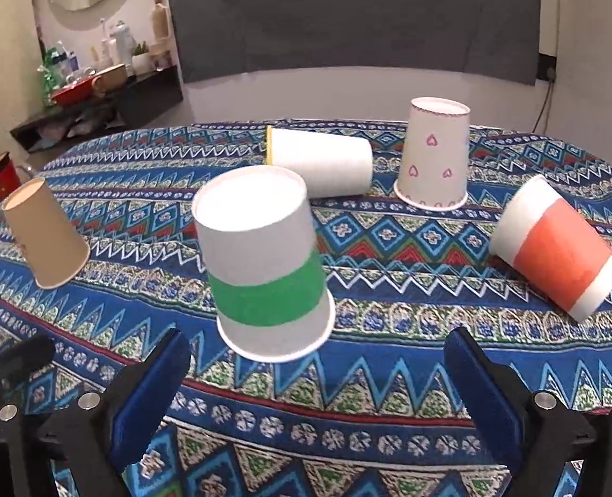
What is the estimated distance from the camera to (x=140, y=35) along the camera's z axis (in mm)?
868

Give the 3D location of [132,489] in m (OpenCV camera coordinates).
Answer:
(-0.091, 0.126, 0.120)

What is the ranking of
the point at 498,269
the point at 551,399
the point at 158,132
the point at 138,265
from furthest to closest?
the point at 158,132
the point at 138,265
the point at 498,269
the point at 551,399

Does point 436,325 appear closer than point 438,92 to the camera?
Yes

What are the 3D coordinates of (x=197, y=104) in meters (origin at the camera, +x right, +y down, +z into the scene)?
(-0.379, -0.499, 1.027)

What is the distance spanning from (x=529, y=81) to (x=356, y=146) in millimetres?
910

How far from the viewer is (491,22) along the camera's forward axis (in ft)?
2.219

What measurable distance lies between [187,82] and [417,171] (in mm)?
997

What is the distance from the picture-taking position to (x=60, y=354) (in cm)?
18.6

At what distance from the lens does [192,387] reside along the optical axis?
0.171 metres

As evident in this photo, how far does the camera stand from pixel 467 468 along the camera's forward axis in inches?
4.73

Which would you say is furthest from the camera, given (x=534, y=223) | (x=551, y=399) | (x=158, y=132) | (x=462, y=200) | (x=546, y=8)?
(x=546, y=8)

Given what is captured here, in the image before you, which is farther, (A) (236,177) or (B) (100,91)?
(B) (100,91)

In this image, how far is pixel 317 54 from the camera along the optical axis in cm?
85.8

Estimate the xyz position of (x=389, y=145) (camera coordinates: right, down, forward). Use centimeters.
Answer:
(10.8, -13.5, 40.6)

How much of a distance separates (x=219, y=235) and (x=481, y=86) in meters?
1.013

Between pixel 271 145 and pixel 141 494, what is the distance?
0.261m

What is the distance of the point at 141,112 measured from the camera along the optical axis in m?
0.832

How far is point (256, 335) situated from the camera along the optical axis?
0.563 feet

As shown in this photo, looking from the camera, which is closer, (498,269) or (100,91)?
(498,269)

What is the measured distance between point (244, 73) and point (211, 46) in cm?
14.8

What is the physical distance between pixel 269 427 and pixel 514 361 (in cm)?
14.7

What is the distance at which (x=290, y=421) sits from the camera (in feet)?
0.506
